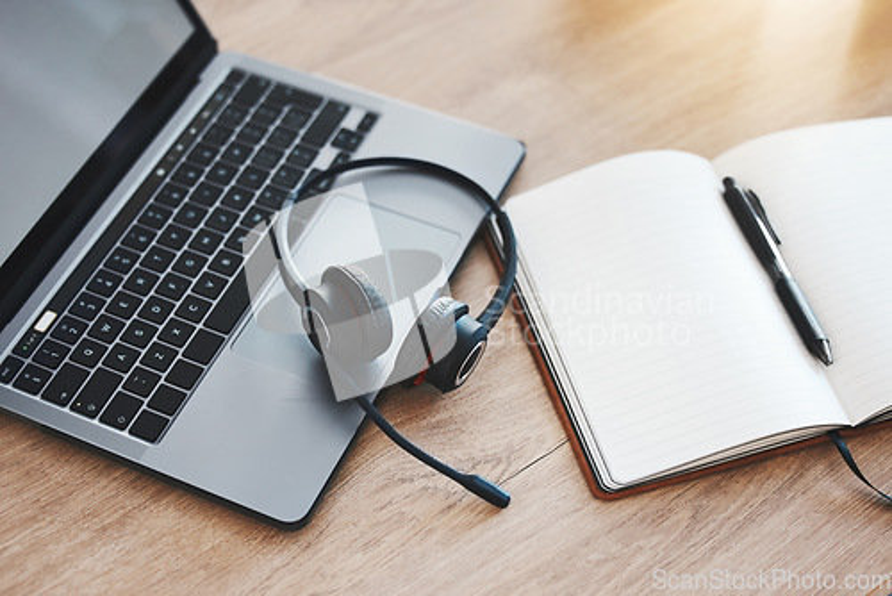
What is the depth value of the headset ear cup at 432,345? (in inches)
The camera is 24.7 in from the headset ear cup at 432,345.
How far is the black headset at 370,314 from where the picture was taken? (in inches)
About 24.0 in from the camera.
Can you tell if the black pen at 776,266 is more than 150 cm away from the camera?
No.
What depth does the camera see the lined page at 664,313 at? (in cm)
The depth is 67.3 cm.
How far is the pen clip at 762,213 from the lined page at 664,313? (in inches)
My estimate is 3.8 in.
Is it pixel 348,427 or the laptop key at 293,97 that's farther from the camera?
It would be the laptop key at 293,97.
